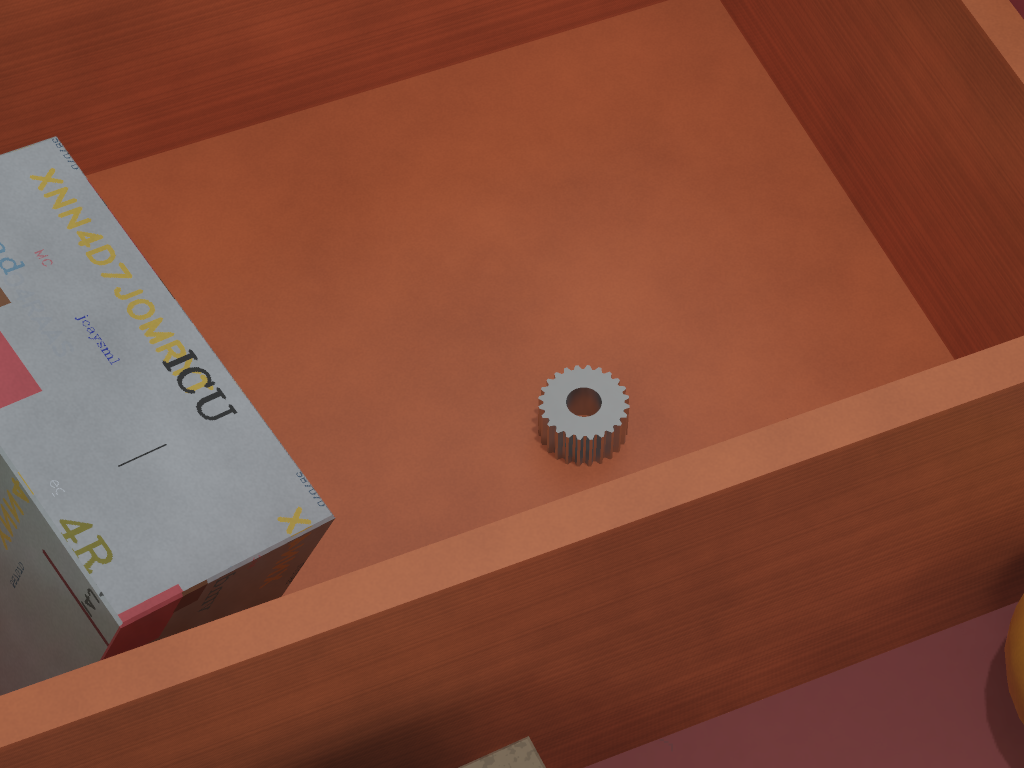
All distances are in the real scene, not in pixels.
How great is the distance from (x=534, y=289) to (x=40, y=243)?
187 millimetres

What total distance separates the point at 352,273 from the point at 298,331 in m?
0.027

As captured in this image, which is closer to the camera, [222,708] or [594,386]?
[222,708]

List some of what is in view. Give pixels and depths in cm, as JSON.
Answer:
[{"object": "gear", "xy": [579, 430], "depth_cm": 62.0}]

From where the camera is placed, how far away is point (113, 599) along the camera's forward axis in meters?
0.480

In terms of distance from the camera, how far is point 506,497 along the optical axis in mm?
624

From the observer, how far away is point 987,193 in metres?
0.597

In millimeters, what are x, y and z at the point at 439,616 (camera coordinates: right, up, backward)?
(-16, -52, -481)

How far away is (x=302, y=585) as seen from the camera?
60.7 centimetres

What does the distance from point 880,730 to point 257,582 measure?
0.179 m

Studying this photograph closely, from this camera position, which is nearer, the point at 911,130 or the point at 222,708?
the point at 222,708

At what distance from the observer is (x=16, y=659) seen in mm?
522

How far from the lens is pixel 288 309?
663 millimetres

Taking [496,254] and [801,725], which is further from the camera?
[496,254]

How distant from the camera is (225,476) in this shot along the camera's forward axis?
51.0 centimetres

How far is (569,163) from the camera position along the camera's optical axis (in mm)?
697

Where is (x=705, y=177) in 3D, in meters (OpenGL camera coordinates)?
(0.062, 0.066, -0.693)

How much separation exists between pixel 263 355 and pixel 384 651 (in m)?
0.188
